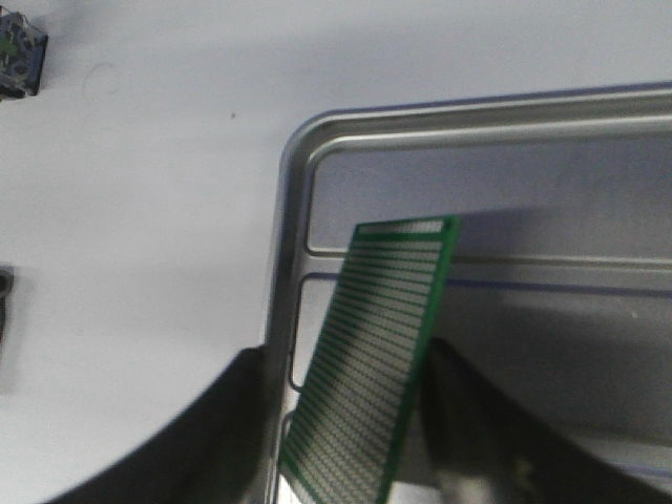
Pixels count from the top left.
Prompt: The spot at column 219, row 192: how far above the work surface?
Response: Its height is 0.0 cm.

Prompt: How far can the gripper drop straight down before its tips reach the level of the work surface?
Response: I'd estimate 4.8 cm.

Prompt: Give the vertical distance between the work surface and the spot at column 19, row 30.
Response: It's 1.6 cm up.

